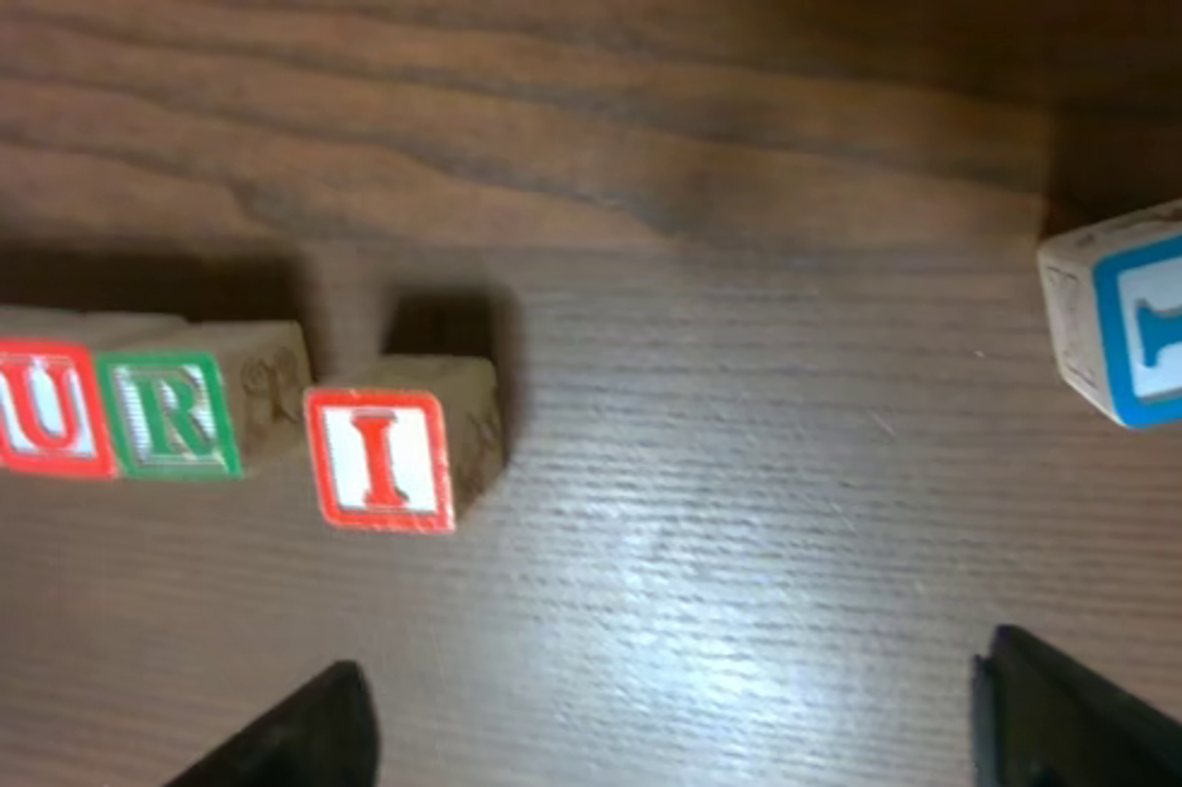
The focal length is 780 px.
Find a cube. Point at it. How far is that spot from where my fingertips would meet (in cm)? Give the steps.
Where the fingertips would meet: at (655, 716), depth ≈ 9.5 cm
Cube: at (405, 429), depth ≈ 15.4 cm
Ahead = object depth - fingertip depth = 15.4 - 9.5 = 5.9 cm
Right of the fingertips ≈ -4.9 cm
Down from the fingertips ≈ -3.5 cm
Total distance = sqrt(ahead^2 + right^2 + down^2) = sqrt(5.9^2 + (-4.9)^2 + (-3.5)^2) = 8.4 cm
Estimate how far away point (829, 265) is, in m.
0.159
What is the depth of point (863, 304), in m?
0.160
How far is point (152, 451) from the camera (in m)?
0.166
